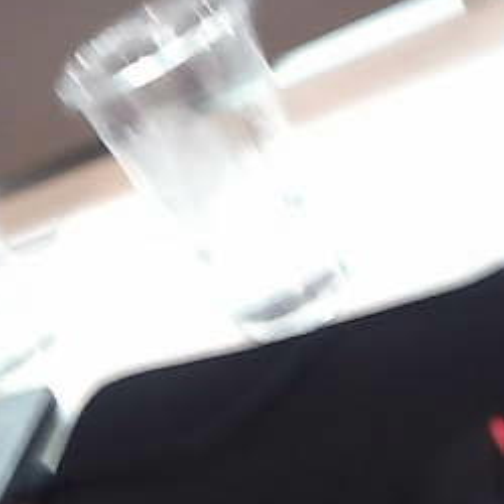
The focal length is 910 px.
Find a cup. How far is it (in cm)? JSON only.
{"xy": [174, 85], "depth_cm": 37.0}
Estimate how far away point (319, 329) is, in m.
0.420
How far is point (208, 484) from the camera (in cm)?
36.8
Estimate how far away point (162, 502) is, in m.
0.375
